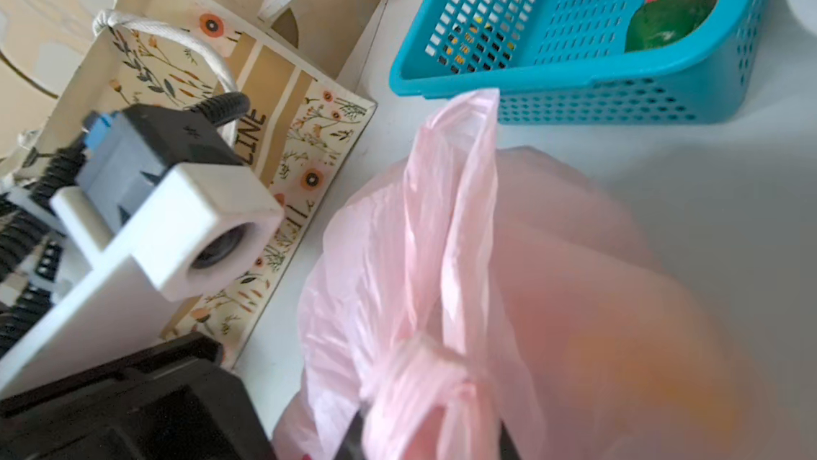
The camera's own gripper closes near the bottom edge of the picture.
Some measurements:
In the gripper's forward direction, the gap from the tips to the blue basket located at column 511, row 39 measures 38.8 cm.
Taken left-right from the claw, the blue basket is located 8.5 cm to the right.
